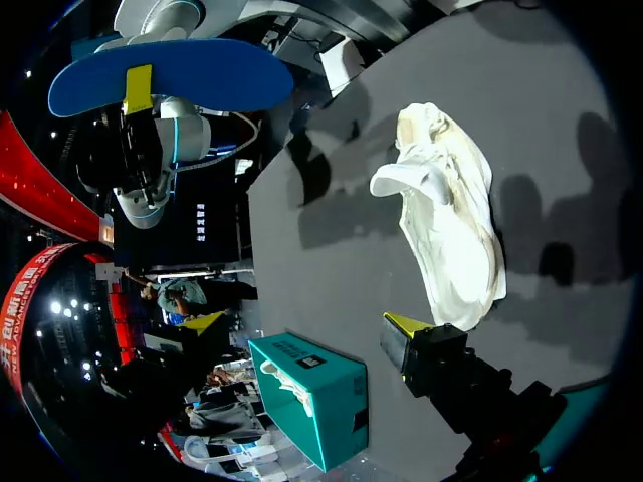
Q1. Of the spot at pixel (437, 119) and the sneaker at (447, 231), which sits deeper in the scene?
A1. The spot at pixel (437, 119) is more distant.

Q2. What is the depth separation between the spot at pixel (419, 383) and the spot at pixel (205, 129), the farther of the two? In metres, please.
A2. Roughly 0.282 m.

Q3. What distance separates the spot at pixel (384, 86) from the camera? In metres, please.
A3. I'd say 0.312 m.

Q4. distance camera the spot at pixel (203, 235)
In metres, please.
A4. I'd say 2.021 m.

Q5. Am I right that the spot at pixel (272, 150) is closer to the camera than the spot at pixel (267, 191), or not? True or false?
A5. False

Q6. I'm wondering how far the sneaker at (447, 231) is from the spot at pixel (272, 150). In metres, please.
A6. Around 2.735 m, point to point.

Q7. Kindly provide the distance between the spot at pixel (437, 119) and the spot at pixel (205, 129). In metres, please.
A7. The distance is about 0.402 m.

